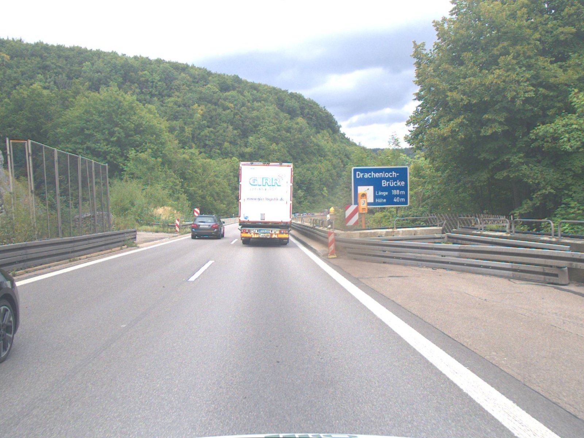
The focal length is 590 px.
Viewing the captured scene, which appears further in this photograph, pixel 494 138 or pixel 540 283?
pixel 494 138

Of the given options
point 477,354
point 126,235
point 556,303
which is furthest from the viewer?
point 126,235

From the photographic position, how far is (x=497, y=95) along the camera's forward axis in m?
24.0

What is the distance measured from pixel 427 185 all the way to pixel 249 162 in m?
12.7

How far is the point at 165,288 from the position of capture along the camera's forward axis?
11961mm

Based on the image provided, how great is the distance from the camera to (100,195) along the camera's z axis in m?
25.6

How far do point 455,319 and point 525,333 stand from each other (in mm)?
1200

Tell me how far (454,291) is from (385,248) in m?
7.30

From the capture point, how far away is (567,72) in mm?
20495

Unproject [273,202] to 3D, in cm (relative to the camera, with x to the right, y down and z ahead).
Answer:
(-89, -72, 2770)

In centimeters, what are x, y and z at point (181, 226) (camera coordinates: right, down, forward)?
(-880, 59, 4691)

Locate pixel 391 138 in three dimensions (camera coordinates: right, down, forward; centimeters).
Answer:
(695, -534, 4141)

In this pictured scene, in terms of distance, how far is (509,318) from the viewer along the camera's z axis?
29.0ft

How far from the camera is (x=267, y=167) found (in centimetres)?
2755

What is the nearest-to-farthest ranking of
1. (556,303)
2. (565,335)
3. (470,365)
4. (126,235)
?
(470,365) → (565,335) → (556,303) → (126,235)

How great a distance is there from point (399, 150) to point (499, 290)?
3024cm

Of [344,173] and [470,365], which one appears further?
[344,173]

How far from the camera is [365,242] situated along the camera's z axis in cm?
2027

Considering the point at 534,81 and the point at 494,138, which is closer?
the point at 534,81

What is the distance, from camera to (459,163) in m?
25.6

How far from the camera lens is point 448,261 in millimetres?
16451

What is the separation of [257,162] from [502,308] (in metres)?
18.9

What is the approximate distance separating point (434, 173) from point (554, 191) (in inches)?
398
